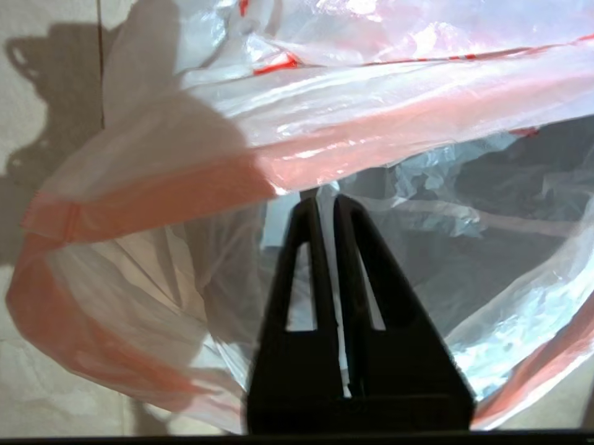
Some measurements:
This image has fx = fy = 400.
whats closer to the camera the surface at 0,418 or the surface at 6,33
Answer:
surface at 6,33
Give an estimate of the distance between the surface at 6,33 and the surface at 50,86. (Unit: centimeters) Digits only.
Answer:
5.0
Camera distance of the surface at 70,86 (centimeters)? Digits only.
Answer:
36.2
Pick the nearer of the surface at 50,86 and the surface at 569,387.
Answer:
surface at 50,86
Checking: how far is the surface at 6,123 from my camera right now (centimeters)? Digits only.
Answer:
35.6
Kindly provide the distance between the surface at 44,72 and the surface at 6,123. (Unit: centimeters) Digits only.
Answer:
5.8
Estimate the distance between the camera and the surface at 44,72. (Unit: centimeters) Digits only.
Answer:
35.3
